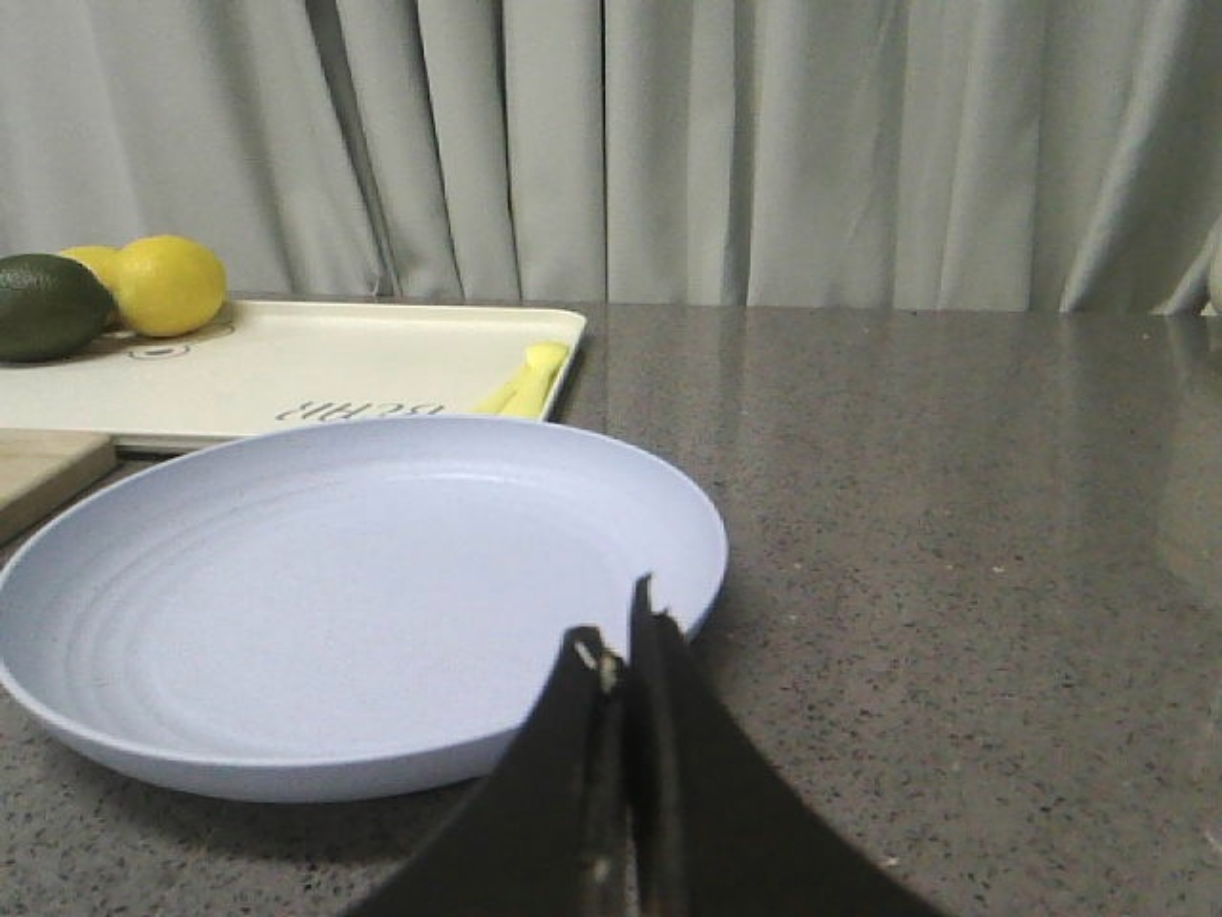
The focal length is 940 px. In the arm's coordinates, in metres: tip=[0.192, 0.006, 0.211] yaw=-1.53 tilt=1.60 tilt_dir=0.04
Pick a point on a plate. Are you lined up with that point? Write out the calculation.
Plate: pixel (312, 612)
Spot straight below the gripper: below the image
Error right in the image: about -0.107 m
Error up in the image: about 0.181 m
Image right, in the arm's axes = (cos(yaw), sin(yaw)) = (cos(-1.53), sin(-1.53)) = (0.041, -0.999)
Image up, in the arm's axes = (-sin(yaw), cos(yaw)) = (0.999, 0.041)
Move = error right * image right + error up * image up = -0.107 * (0.041, -0.999) + 0.181 * (0.999, 0.041) = (0.176, 0.114) m
New position = tip + move = (0.192, 0.006) + (0.176, 0.114) = (0.368, 0.120) m
Distance to move = sqrt(0.176^2 + 0.114^2) = 0.210 m
Lined up (within 0.02 m)? 0.210 >= 0.02, so no
